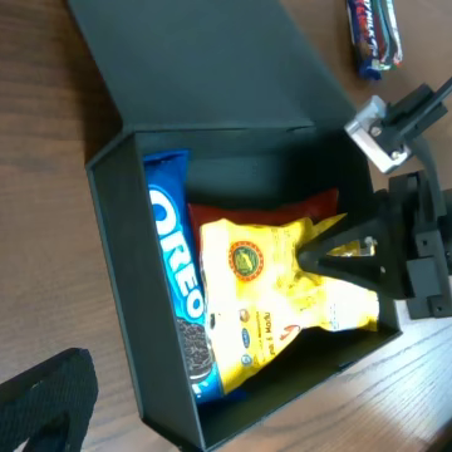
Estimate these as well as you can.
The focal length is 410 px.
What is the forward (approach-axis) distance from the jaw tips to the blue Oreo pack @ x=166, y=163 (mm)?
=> The along-axis distance from the fingertips to the blue Oreo pack @ x=166, y=163 works out to 192 millimetres.
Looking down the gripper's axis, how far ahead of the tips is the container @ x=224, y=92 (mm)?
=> The forward distance from the fingertips along the approach axis to the container @ x=224, y=92 is 207 millimetres.
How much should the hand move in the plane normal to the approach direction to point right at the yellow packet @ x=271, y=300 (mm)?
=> The sideways and vertical offset from the gripper's axis to the yellow packet @ x=271, y=300 is 5 millimetres left and 103 millimetres down.
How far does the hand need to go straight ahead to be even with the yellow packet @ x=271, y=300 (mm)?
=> Moving straight along its axis, the tool tip reaches the level of the yellow packet @ x=271, y=300 after 168 millimetres.
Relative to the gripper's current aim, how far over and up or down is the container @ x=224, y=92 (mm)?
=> The sideways and vertical offset from the gripper's axis to the container @ x=224, y=92 is 36 millimetres left and 34 millimetres up.
